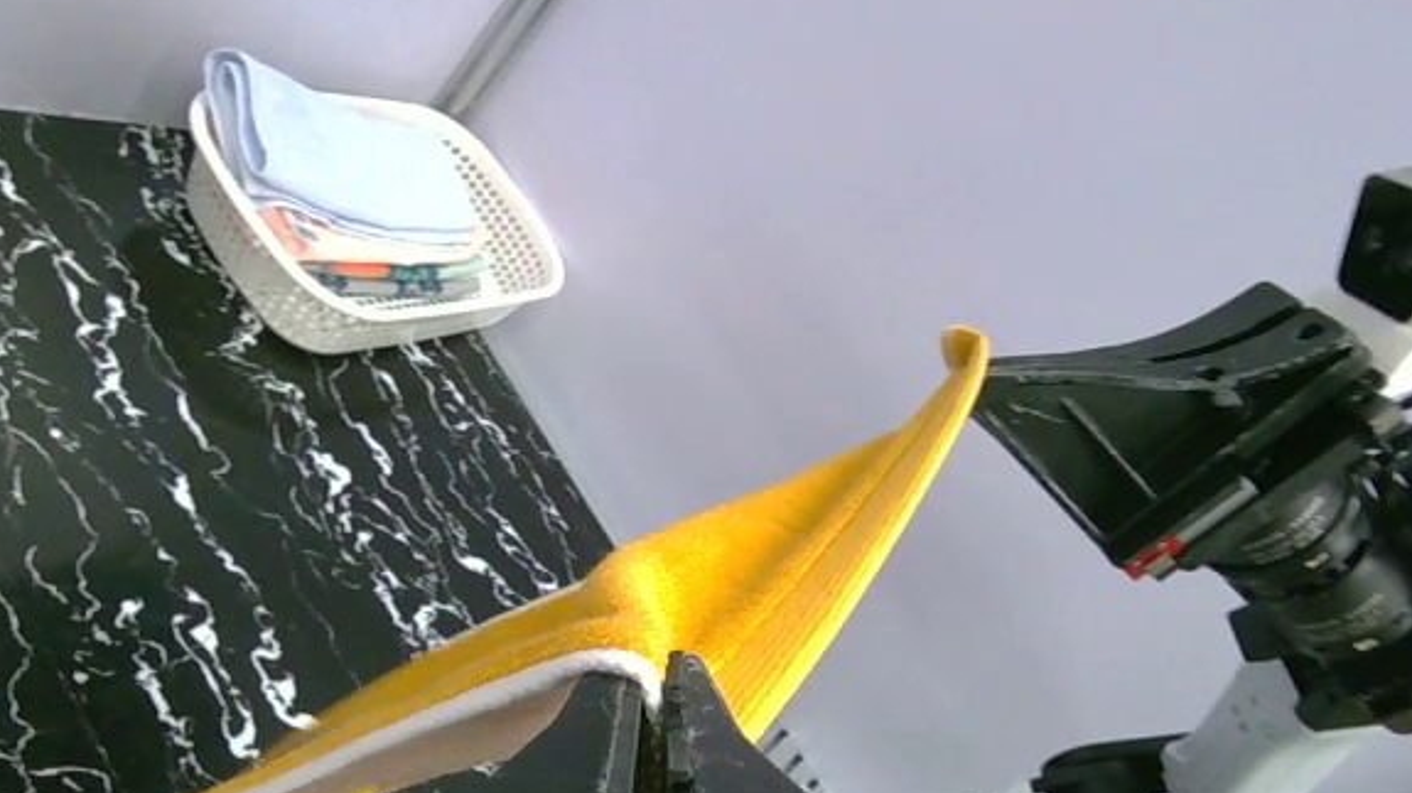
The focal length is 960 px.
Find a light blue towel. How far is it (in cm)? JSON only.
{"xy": [303, 150], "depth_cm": 77.1}
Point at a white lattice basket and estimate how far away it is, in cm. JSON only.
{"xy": [313, 317], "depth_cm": 76.5}
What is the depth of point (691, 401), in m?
0.966
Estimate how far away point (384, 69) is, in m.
0.922
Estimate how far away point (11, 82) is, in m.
0.708
